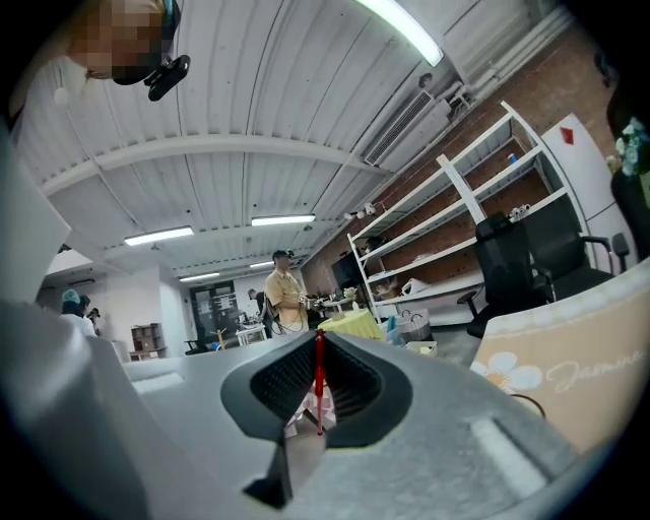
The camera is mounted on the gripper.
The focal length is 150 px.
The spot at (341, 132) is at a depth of 68 inches.
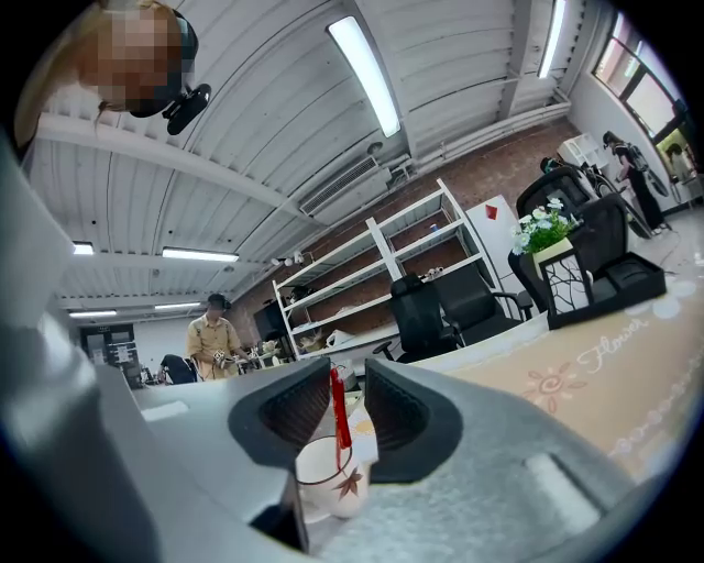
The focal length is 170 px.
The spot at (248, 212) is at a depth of 89 inches.
